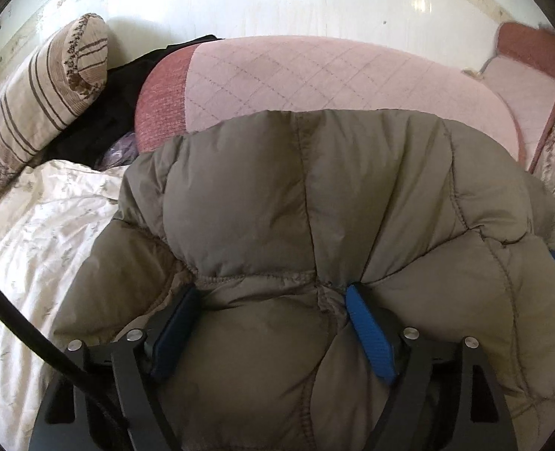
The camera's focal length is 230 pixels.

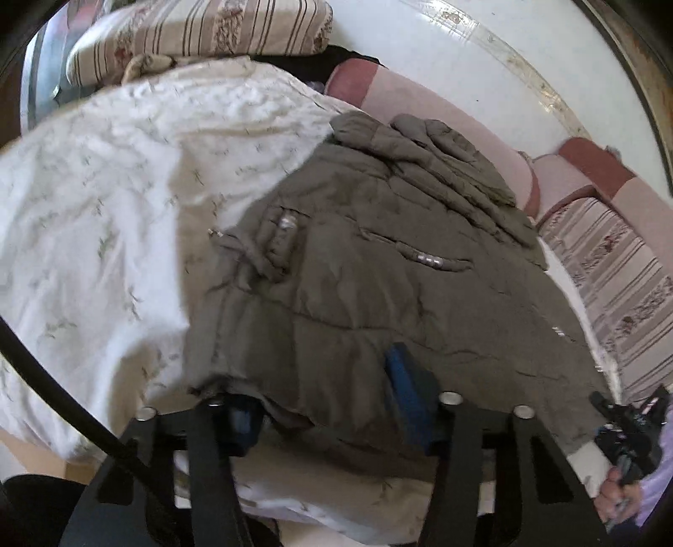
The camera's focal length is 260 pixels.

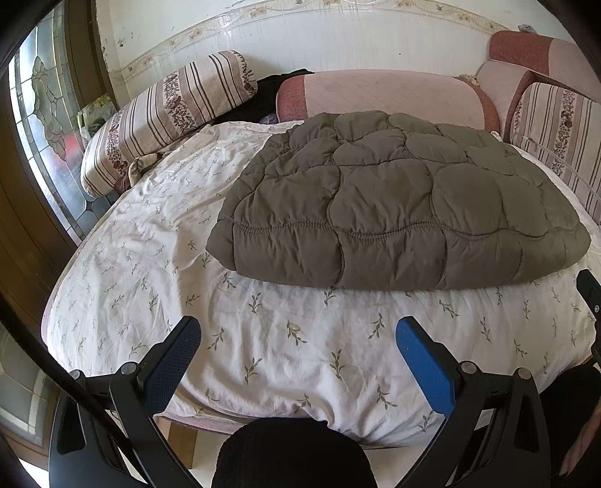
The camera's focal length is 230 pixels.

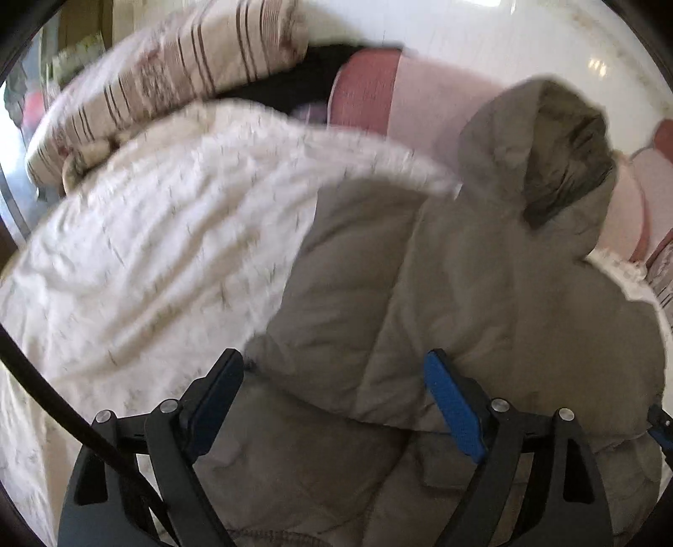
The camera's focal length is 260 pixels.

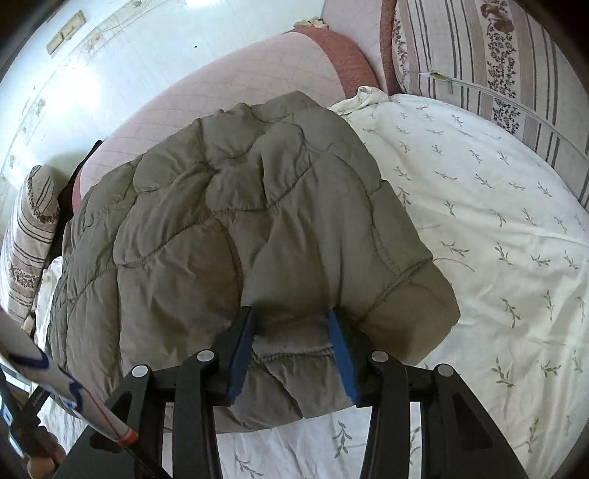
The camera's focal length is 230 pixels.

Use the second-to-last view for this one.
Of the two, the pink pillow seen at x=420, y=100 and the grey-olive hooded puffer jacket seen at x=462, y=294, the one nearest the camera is the grey-olive hooded puffer jacket.
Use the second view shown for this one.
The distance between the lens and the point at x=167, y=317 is 9.8 cm.
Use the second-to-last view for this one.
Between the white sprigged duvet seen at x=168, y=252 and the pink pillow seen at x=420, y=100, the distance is 38.1 cm.
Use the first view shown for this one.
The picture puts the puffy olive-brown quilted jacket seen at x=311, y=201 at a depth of 10.7 cm.
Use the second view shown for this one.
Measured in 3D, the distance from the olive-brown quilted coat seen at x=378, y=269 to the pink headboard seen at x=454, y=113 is 71.1 cm.
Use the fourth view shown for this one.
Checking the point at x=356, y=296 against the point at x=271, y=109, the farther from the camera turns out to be the point at x=271, y=109.
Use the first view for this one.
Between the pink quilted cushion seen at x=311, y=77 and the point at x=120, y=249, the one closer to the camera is the point at x=120, y=249.
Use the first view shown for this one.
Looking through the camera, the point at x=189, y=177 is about 10.7 cm away.
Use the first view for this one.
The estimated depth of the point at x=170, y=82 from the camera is 23.4 cm.
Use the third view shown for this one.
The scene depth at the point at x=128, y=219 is 43.1 cm.
